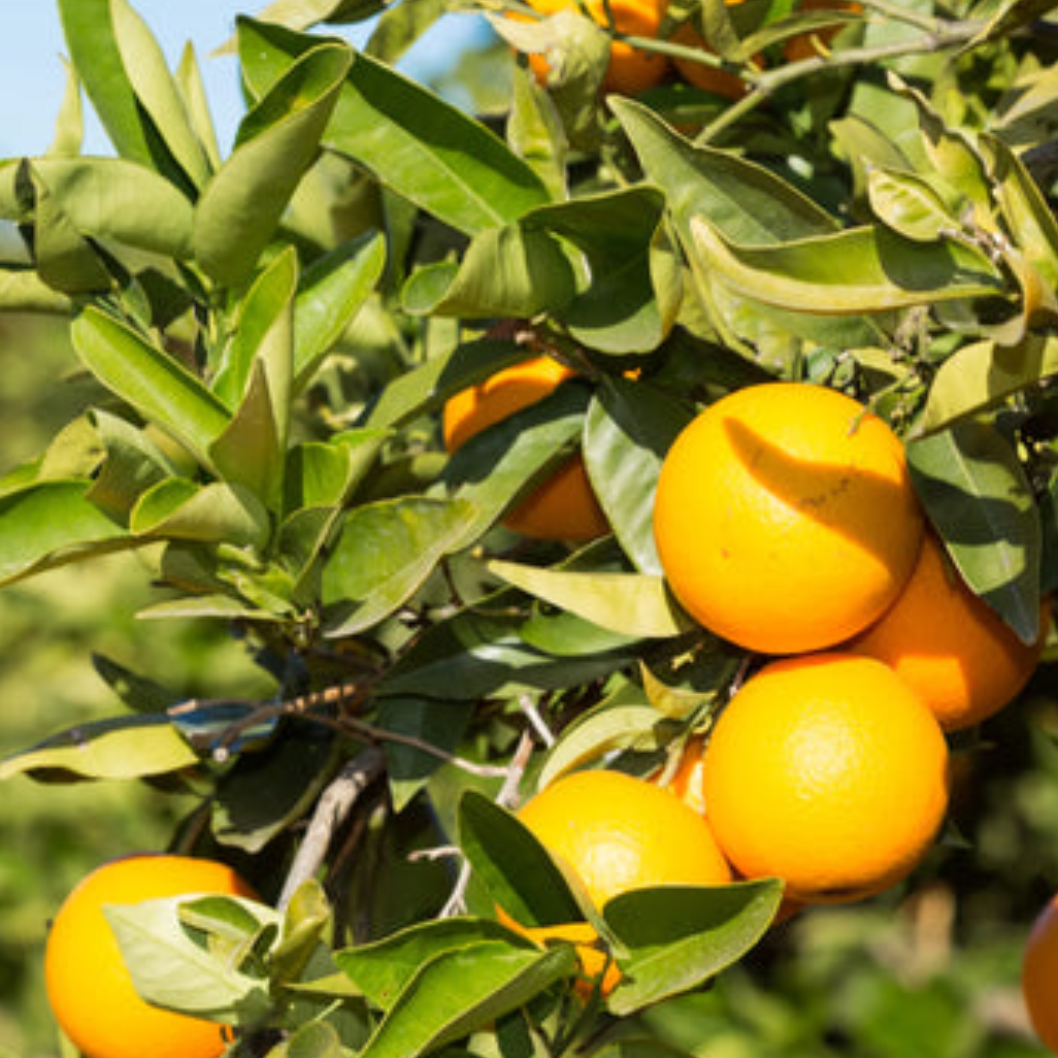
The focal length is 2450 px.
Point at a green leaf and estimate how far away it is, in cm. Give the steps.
Pixel: (406, 137)
Edges: (239, 32), (527, 208)
Apparent size = √((527 − 239)² + (208 − 32)²) = 338 px
Actual size ≈ 10.3 cm
Depth = focal length × actual size / apparent size = 2450 × 10.3 / 338 = 74.7 cm
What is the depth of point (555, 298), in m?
0.725
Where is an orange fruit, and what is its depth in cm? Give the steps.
Pixel: (787, 518)
Edges: (778, 385), (796, 651)
Apparent size = √((796 − 778)² + (651 − 385)²) = 267 px
Actual size ≈ 7.6 cm
Depth = focal length × actual size / apparent size = 2450 × 7.6 / 267 = 69.7 cm
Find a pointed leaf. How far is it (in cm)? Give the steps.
Pixel: (849, 270)
Edges: (703, 264), (1003, 283)
Apparent size = √((1003 − 703)² + (283 − 264)²) = 301 px
Actual size ≈ 7.9 cm
Depth = focal length × actual size / apparent size = 2450 × 7.9 / 301 = 64.3 cm
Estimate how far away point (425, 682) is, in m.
0.771
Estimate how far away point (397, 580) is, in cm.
73.6
